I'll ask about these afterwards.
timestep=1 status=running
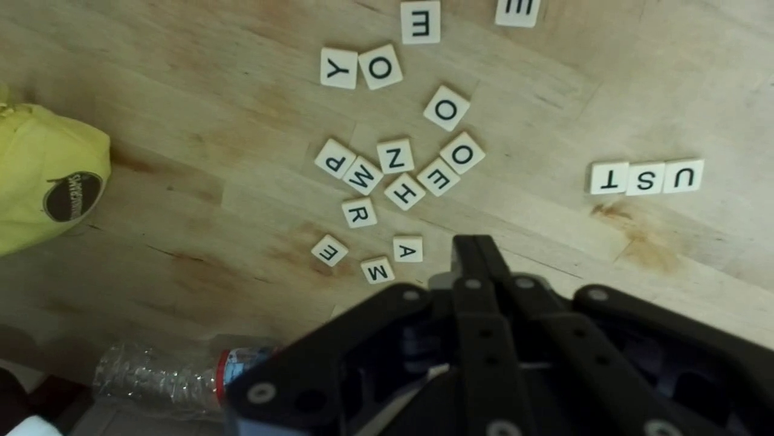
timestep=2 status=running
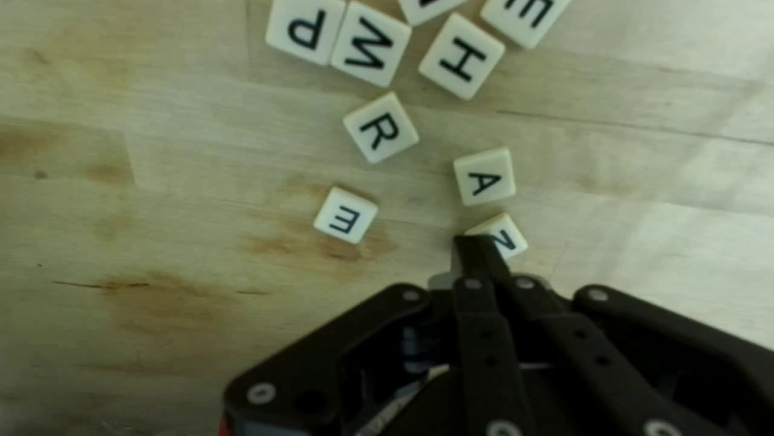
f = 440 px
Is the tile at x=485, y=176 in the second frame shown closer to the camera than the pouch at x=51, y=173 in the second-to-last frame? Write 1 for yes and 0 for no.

1

